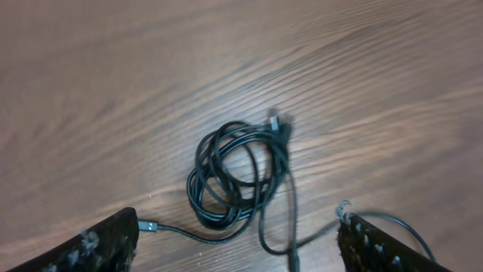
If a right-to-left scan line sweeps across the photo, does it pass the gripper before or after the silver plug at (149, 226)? before
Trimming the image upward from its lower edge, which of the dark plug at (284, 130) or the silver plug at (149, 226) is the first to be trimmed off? the silver plug
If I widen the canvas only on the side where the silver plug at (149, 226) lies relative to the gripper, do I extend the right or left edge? left
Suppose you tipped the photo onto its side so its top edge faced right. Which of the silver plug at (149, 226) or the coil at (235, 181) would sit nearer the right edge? the coil
